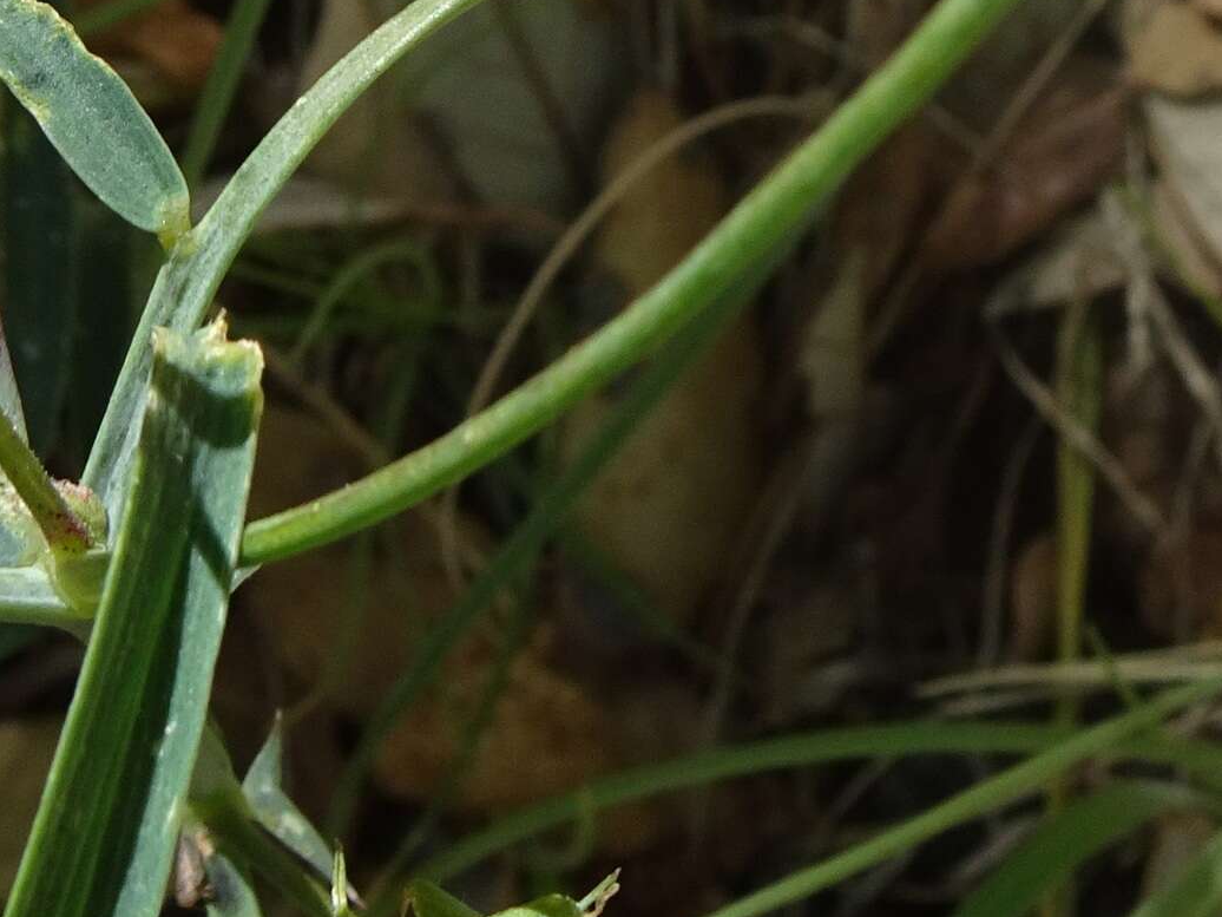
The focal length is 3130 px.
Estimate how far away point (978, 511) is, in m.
0.27
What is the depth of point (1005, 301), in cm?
27.3
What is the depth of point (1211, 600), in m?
0.26
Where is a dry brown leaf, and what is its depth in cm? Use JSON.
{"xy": [703, 410], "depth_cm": 26.7}
